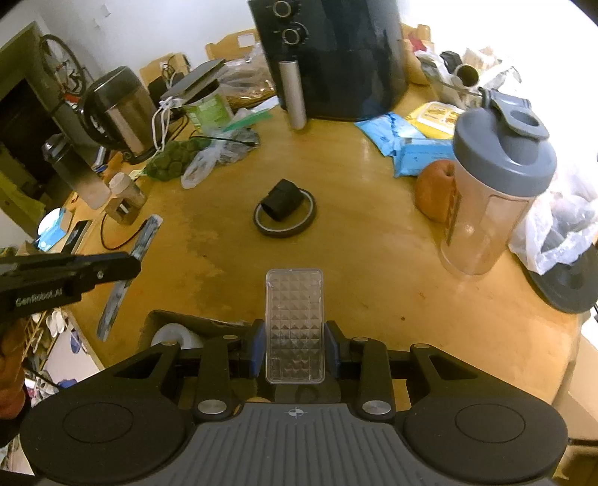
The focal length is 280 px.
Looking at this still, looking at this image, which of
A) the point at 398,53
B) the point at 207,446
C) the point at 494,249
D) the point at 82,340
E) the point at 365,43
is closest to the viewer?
the point at 207,446

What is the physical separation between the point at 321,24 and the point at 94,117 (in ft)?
1.818

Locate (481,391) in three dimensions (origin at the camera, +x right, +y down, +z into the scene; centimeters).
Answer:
(4.9, 3.5, 5.6)

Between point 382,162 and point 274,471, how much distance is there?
1.427 feet

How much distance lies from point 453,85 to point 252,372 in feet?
1.557

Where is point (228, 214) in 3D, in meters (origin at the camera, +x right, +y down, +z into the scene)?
(-0.105, -0.072, 0.425)

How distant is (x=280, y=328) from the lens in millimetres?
137

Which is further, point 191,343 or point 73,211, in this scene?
point 73,211

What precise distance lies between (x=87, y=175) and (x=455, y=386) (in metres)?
0.763

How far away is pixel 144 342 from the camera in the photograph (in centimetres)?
25.6

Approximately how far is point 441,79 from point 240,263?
42.8 cm

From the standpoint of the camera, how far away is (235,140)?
0.497m

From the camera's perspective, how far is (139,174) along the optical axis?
555mm

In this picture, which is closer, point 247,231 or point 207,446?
point 207,446

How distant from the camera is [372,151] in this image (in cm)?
42.3

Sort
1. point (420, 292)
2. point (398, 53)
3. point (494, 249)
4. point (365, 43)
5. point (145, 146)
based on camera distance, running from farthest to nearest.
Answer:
1. point (145, 146)
2. point (398, 53)
3. point (365, 43)
4. point (420, 292)
5. point (494, 249)

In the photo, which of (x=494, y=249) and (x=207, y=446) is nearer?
(x=207, y=446)

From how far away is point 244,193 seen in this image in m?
0.442

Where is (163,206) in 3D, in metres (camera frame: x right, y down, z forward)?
(-0.255, -0.103, 0.490)

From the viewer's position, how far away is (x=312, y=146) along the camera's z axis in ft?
1.534

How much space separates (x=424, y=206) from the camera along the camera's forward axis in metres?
0.315

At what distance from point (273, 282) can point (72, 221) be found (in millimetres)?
789

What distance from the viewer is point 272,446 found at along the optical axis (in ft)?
0.149
